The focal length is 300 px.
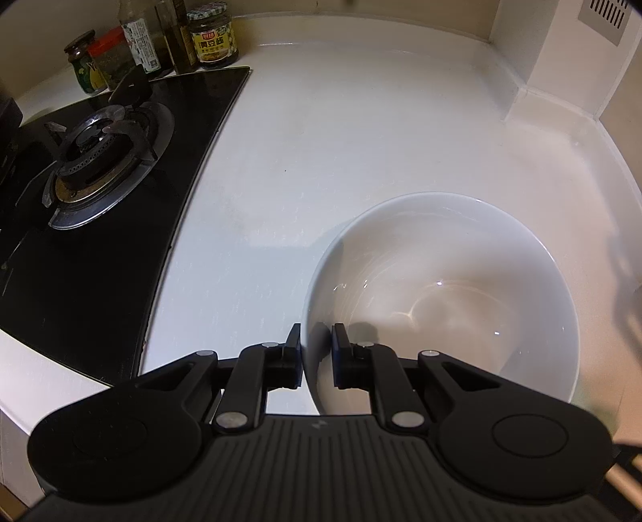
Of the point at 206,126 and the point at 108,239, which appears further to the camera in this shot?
the point at 206,126

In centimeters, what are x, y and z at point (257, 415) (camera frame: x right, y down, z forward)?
(-1.5, 3.6, 6.3)

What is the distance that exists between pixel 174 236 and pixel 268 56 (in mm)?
314

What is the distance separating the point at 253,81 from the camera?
32.8 cm

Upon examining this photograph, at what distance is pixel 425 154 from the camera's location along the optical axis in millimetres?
269

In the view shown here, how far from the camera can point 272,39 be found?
1.220ft

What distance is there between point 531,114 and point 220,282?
420 mm

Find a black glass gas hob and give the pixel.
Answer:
(100, 249)

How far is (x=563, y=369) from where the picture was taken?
0.120 metres

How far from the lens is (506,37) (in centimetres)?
27.3

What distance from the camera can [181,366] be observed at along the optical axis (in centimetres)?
8.1

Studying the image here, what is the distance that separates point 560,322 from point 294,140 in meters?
0.269

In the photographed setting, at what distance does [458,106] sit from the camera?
310 mm

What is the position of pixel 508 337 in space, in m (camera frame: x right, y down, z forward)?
(0.123, 0.049, 0.164)

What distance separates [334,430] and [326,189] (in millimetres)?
215

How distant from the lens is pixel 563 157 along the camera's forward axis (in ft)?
0.927

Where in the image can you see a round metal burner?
[100, 152]

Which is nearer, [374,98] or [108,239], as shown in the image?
[108,239]

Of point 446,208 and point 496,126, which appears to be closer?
point 446,208
